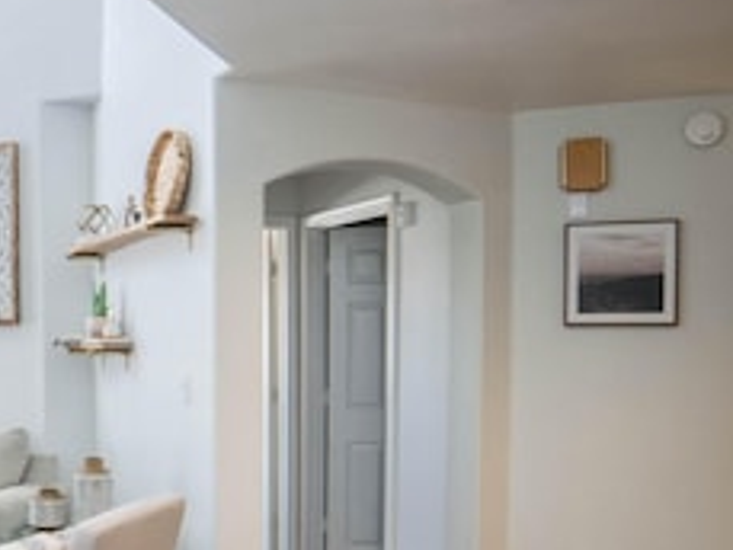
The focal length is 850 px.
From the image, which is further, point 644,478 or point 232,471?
point 644,478

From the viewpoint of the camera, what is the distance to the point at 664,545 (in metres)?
3.71

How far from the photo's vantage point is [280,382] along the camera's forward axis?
498 centimetres

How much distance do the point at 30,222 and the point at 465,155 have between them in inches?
87.5

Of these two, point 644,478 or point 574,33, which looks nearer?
point 574,33

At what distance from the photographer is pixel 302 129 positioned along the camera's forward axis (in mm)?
3351

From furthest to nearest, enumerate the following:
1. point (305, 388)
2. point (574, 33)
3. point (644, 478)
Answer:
1. point (305, 388)
2. point (644, 478)
3. point (574, 33)

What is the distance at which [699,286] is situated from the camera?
12.4 feet

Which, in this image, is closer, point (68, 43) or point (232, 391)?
point (232, 391)

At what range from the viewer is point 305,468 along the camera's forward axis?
4901mm

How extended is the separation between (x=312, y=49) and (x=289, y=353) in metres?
2.36

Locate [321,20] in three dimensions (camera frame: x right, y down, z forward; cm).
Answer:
(-17, -75, 270)

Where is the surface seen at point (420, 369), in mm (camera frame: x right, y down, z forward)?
(213, 459, 4242)

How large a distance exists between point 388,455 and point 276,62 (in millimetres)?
2160

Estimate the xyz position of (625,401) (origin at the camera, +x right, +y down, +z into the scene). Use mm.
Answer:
(959, 524, 3769)

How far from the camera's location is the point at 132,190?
376 centimetres

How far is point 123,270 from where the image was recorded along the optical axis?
386cm

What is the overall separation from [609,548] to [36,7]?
148 inches

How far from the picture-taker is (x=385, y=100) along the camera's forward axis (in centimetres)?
355

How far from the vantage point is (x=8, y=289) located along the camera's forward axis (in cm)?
430

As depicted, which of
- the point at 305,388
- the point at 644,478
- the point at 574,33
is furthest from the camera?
the point at 305,388

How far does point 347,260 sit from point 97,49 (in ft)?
5.93

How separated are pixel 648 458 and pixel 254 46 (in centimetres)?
223
